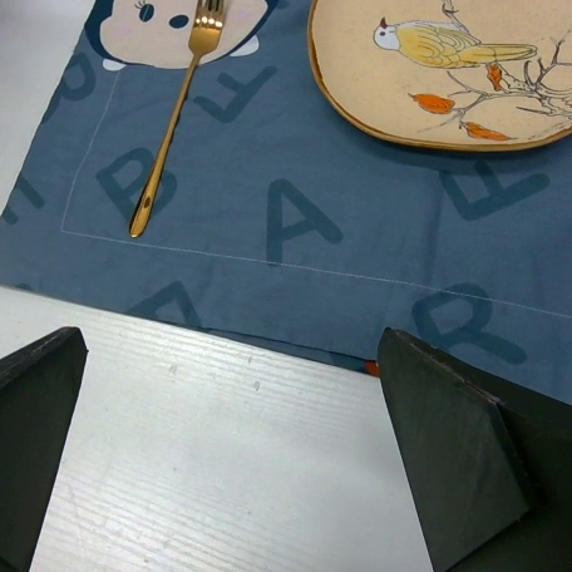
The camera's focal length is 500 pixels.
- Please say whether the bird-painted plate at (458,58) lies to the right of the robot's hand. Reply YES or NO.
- YES
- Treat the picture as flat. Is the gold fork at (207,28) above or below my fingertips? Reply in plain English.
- The gold fork at (207,28) appears above the fingertips in the picture.
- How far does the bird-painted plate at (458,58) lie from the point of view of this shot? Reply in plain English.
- It's about 32.5 centimetres away.
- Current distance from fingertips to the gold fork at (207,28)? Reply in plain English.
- 30.7 centimetres in a straight line.
